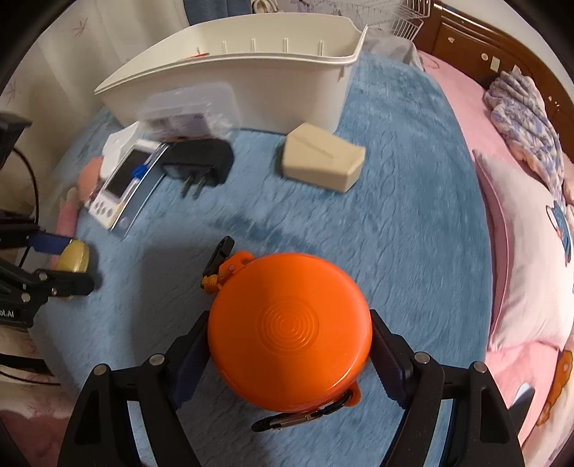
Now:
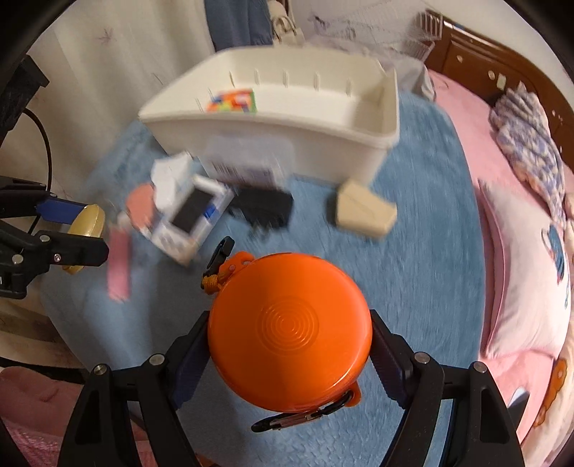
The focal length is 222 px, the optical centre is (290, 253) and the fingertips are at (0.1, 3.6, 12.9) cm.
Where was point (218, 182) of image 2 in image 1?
[157, 141]
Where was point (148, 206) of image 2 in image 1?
[95, 178]
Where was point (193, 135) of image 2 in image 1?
[139, 99]
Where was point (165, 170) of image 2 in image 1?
[115, 141]
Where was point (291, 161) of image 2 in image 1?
[233, 108]
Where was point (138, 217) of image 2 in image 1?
[85, 191]
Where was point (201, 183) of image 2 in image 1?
[140, 144]
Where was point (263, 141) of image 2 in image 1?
[199, 88]
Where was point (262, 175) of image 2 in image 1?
[195, 122]
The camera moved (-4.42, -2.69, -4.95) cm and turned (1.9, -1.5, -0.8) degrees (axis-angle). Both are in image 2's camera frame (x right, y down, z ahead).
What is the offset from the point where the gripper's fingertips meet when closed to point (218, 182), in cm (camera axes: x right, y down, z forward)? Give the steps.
Same point in image 1: (157, 141)
Lens distortion: too large to triangulate
Estimated depth ≈ 22.4 cm
Right of the camera ≈ -7.8 cm
Down from the camera ≈ -7.8 cm
From the fingertips = (right, down, depth) - fingertips = (-7.8, -7.8, 22.4) - (0.1, 3.6, 12.9) = (-7.9, -11.4, 9.5) cm
Between the fingers? no
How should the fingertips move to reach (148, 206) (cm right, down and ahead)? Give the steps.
Same point in image 1: (95, 178)
Lens distortion: too large to triangulate
Estimated depth ≈ 22.1 cm
Right of the camera ≈ -16.9 cm
Down from the camera ≈ -5.7 cm
From the fingertips = (right, down, depth) - fingertips = (-16.9, -5.7, 22.1) - (0.1, 3.6, 12.9) = (-17.0, -9.3, 9.2) cm
Between the fingers? no
